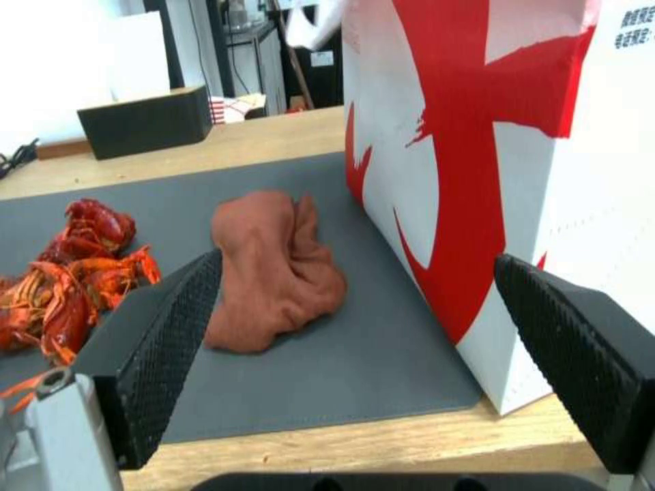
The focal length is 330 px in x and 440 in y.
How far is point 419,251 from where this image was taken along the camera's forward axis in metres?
0.257

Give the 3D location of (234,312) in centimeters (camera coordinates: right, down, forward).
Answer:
(-7.6, 3.9, 26.9)

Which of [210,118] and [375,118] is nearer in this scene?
[375,118]

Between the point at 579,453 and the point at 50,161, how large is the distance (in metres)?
0.957

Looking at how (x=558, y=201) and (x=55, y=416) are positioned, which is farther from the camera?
(x=558, y=201)

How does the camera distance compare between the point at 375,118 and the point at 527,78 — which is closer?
the point at 527,78

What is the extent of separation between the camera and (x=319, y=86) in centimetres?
280.4

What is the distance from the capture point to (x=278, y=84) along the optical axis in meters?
2.484

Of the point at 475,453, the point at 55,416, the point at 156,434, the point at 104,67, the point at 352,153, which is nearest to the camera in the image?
the point at 55,416

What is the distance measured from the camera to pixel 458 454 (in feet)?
0.648

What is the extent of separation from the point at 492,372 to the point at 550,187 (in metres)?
0.095

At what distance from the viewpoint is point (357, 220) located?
0.399m

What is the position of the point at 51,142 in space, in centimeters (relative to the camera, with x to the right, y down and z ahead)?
(-63.8, -18.3, 75.9)

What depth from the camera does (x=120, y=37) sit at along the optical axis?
67.6cm

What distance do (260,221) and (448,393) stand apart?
0.666 ft

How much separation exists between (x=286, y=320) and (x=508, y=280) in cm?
17.9

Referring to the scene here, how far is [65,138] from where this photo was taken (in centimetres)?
76.3

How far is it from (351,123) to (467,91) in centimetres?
20.1

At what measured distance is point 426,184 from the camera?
23.2 centimetres

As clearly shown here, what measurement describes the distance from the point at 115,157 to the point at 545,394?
0.790m

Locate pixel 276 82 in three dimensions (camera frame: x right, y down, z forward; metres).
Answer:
(-0.378, -0.894, 2.397)

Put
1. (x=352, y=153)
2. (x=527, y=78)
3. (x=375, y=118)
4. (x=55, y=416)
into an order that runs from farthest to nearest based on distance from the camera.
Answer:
(x=352, y=153) → (x=375, y=118) → (x=527, y=78) → (x=55, y=416)

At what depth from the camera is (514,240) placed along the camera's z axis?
0.553ft
